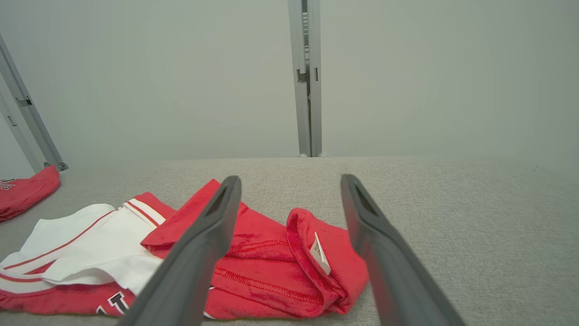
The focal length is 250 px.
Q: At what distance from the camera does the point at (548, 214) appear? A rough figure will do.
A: 0.31 m
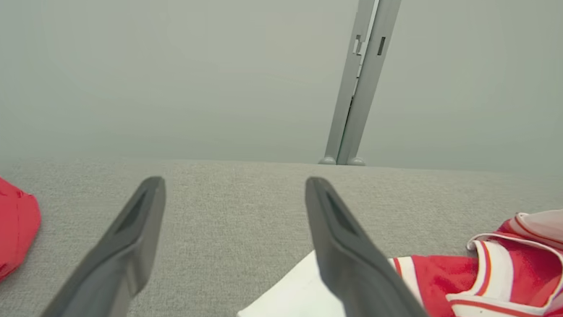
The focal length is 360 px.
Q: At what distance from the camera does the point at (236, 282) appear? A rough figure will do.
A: 0.26 m
